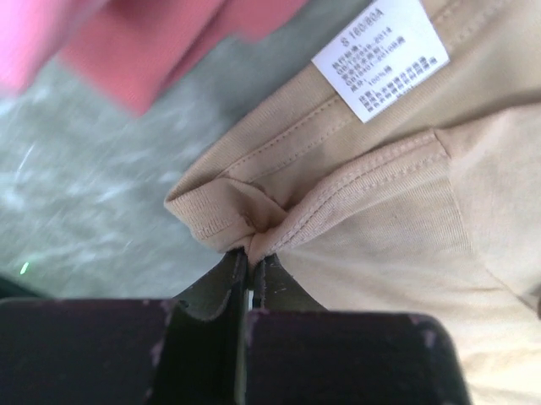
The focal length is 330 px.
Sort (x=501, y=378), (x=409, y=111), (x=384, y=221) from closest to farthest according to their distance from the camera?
(x=409, y=111) → (x=384, y=221) → (x=501, y=378)

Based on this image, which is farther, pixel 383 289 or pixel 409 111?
pixel 383 289

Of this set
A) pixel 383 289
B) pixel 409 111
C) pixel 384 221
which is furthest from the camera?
pixel 383 289

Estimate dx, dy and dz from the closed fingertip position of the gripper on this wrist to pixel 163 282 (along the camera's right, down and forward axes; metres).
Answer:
(-0.048, 0.022, 0.020)

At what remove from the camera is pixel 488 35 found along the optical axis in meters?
0.100

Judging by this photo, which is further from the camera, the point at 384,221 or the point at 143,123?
the point at 384,221

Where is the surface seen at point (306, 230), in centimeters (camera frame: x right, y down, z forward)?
(1.4, 1.0, 12.8)

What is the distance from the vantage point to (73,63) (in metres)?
0.084

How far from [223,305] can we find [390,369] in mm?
50

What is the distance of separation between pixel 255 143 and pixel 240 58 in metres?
0.029

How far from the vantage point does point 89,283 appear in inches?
6.59

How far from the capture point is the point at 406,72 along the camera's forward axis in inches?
4.13

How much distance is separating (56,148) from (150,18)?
0.072 metres

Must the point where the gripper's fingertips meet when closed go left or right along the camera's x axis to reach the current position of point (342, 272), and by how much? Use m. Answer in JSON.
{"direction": "right", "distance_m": 0.040}

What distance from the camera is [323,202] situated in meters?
0.125

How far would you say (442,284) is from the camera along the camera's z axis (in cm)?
15.9

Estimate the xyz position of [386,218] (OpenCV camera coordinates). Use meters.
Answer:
(0.048, 0.006, 0.135)

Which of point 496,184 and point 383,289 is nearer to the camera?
point 496,184

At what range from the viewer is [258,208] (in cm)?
13.3

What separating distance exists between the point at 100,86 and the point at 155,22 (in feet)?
0.090

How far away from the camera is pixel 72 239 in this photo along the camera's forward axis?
14.9 centimetres

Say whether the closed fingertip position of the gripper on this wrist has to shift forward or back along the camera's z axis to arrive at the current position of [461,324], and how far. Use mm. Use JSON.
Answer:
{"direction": "forward", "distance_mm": 29}

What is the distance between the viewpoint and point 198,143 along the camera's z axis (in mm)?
121

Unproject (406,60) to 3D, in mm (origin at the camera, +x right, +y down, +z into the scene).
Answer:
(43, -45, 103)

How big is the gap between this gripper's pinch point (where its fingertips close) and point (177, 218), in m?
0.036

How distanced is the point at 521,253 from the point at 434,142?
76mm
